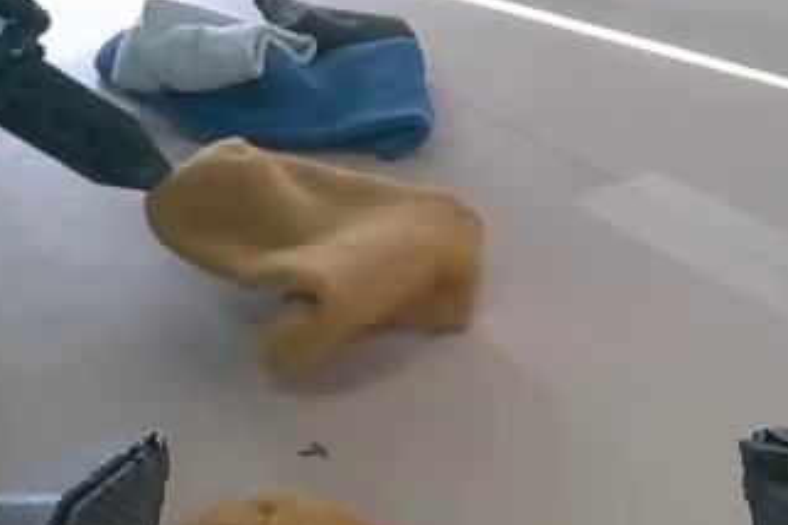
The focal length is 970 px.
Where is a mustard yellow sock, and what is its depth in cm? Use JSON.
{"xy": [362, 251], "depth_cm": 30.4}
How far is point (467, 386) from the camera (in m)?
0.30
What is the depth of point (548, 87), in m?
0.53
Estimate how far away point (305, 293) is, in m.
0.30
